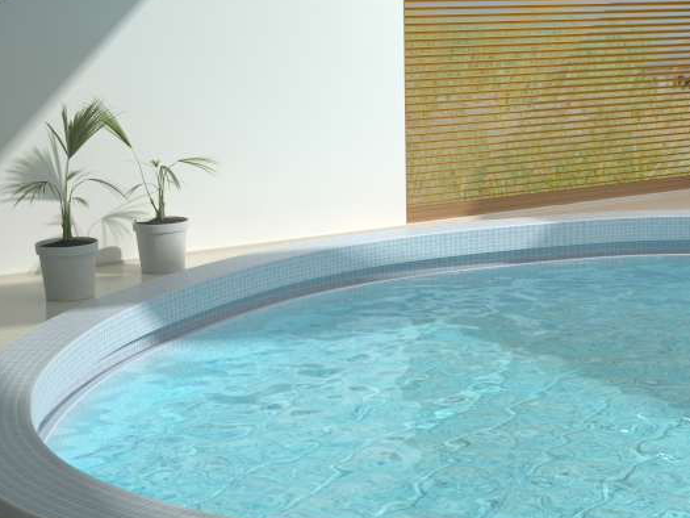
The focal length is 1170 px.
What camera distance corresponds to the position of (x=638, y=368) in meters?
6.69

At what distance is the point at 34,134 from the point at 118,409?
2.98m

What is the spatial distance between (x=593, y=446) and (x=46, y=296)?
3880mm

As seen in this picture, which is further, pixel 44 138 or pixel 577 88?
pixel 577 88

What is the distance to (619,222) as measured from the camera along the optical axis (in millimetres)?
9886

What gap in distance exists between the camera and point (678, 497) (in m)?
4.85

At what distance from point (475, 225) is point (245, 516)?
5.31 meters

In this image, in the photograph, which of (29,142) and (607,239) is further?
(607,239)

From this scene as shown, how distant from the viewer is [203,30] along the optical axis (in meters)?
8.92

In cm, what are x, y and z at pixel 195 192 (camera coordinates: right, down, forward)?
(-117, -52, 909)

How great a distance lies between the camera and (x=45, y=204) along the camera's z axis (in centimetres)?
849

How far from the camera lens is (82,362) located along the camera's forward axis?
6.37 metres

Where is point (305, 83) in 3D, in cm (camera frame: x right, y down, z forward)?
(-32, -142, 944)

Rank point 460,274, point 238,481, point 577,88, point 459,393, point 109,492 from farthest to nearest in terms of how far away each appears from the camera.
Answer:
point 577,88 → point 460,274 → point 459,393 → point 238,481 → point 109,492

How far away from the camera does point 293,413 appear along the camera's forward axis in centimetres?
603

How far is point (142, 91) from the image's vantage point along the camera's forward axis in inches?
344

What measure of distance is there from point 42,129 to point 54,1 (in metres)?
0.91

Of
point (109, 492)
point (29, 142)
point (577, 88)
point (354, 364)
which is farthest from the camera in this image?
point (577, 88)

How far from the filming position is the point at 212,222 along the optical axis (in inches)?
362

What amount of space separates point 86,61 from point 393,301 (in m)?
2.85

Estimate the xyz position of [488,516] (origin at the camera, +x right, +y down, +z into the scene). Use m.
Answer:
(0.58, 1.04, 4.70)

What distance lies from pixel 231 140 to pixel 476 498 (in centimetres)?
494

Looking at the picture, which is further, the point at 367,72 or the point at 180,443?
the point at 367,72
